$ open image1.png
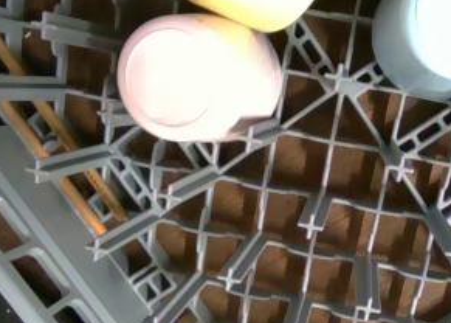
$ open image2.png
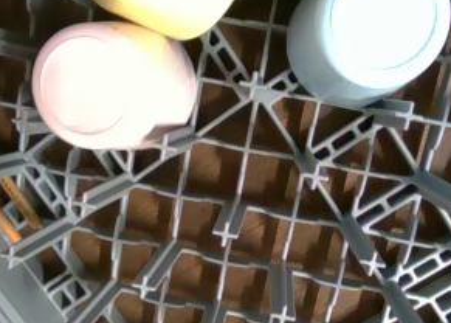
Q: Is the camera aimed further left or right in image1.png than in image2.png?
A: left
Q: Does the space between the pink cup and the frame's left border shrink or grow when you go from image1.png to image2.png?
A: shrink
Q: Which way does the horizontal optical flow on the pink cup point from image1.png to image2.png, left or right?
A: left
